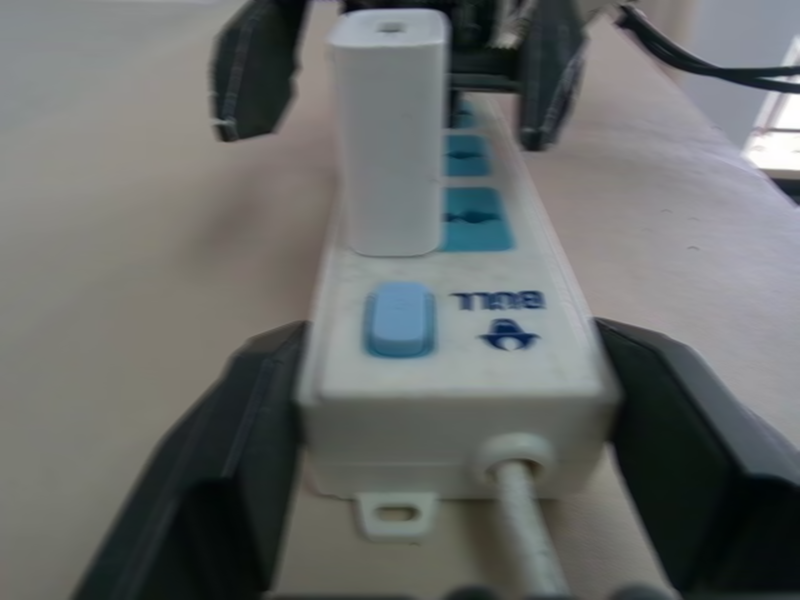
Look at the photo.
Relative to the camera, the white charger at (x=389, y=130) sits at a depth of 9.7 cm.
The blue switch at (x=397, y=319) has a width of 1.2 cm.
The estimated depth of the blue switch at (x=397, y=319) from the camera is 9.5 cm.
